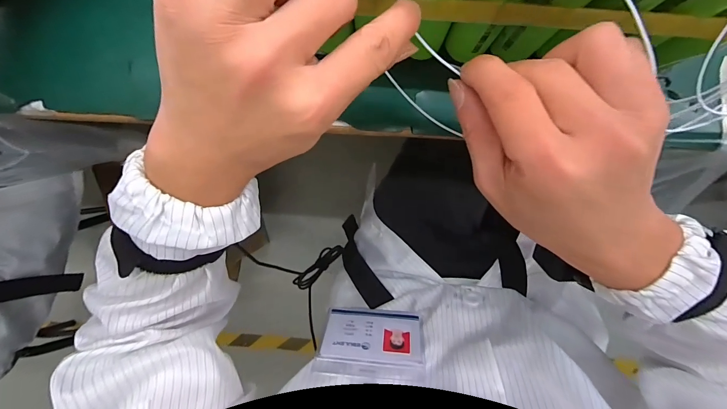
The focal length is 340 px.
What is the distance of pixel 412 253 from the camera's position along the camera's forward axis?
0.41m

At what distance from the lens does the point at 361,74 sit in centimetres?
14.3

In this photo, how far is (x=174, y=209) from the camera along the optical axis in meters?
0.19

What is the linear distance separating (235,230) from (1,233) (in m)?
0.53

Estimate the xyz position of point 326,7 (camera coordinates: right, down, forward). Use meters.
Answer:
(-0.014, -0.075, 0.128)

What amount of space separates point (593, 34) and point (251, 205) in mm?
196

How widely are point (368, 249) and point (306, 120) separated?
33.5 cm

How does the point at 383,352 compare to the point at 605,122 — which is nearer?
the point at 605,122

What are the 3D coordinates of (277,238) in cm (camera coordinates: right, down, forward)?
(-26.2, 10.4, 102.2)

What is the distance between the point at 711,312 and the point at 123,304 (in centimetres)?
39.4

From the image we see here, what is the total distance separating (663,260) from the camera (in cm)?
19.5

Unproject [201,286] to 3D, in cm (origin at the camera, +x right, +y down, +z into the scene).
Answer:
(-12.6, 6.4, 26.1)

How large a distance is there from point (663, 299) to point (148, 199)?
0.30 m

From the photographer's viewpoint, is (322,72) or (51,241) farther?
(51,241)

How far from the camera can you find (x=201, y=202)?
0.627 feet

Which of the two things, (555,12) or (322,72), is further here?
(555,12)

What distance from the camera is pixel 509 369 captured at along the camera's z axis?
0.28 meters

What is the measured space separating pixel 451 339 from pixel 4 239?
63.9 cm

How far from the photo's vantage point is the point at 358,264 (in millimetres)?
456

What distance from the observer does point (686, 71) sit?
0.25 metres

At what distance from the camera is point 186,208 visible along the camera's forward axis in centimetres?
18.8

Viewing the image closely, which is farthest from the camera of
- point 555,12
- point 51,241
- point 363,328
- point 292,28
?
point 51,241

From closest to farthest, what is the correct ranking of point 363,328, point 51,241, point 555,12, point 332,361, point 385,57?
point 385,57 < point 555,12 < point 332,361 < point 363,328 < point 51,241
